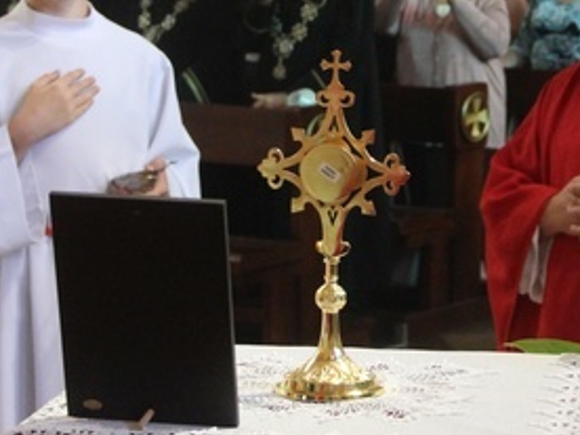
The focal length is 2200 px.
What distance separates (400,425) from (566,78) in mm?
2377

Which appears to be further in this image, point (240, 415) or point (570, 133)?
point (570, 133)

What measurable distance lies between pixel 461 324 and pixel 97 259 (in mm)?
6220

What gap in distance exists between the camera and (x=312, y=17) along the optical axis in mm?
8283

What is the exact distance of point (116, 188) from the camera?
5.04 m

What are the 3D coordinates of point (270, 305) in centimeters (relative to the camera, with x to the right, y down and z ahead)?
(-7, 31, 783)

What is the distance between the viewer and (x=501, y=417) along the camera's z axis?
8.46ft

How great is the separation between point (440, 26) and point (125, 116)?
401 centimetres

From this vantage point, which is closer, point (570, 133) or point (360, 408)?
point (360, 408)

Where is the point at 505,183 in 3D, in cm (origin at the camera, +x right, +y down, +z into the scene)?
(47, -7, 476)

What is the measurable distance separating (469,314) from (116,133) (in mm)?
3984

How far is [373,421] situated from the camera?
2.58m

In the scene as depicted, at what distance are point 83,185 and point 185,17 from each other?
3.45 meters

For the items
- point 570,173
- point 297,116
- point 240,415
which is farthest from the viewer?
point 297,116

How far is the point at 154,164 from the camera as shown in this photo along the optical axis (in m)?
5.09

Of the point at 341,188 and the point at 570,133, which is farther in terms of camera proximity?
the point at 570,133

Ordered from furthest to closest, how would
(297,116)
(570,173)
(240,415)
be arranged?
(297,116) > (570,173) > (240,415)

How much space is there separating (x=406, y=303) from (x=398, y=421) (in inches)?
243

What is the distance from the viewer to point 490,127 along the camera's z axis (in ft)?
28.9

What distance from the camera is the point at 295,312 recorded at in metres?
7.99

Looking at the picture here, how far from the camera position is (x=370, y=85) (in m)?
8.06

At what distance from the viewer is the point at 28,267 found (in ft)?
16.5

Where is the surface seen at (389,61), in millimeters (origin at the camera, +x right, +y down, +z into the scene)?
(416, -651, 9207)
